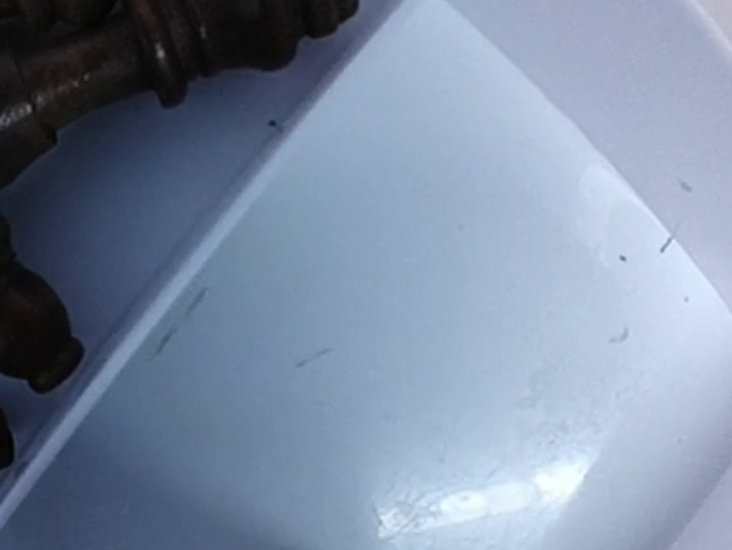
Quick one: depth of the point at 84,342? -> Depth: 0.082 metres.
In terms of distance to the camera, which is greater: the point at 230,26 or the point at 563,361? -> Farther: the point at 563,361
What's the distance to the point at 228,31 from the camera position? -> I'd estimate 0.071 metres.
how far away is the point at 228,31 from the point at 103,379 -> Best guess: 0.045 metres.
